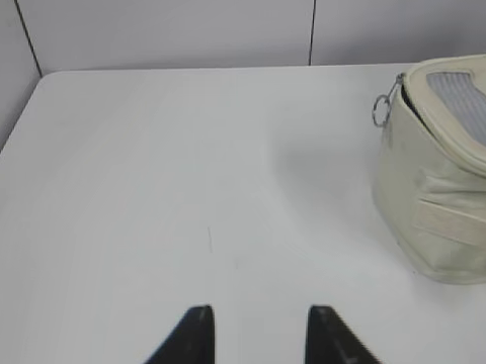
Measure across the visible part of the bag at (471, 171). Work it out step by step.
Physical span ≈ 20.4 cm
Edges: (471, 56), (471, 283)
Span in pixels = 283 - 56 = 227 px
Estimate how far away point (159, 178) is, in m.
0.554
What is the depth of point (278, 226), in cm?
49.7
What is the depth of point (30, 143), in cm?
60.7
